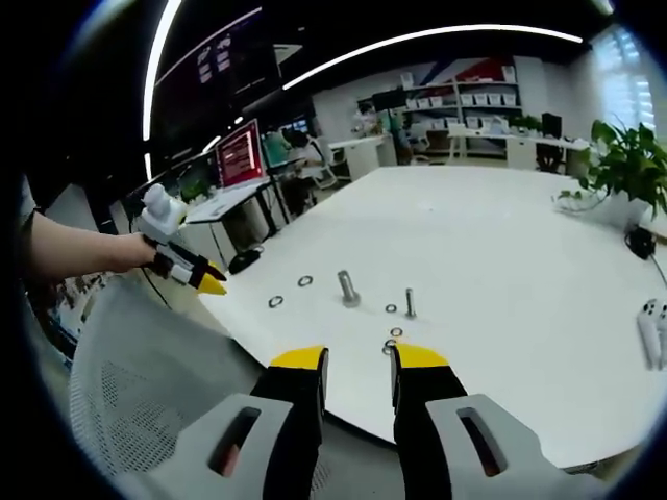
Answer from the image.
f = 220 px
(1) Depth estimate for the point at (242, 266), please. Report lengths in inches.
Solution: About 23.5 in.
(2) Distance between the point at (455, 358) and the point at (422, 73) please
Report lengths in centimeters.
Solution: About 550.6 cm, straight-line.
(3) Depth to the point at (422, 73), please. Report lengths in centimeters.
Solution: 358.3 cm from the camera.
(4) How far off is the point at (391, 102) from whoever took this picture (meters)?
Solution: It's 3.146 m away.
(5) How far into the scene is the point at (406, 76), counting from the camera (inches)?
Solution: Maybe 149.5 in.
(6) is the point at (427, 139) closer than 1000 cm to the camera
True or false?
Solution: True.
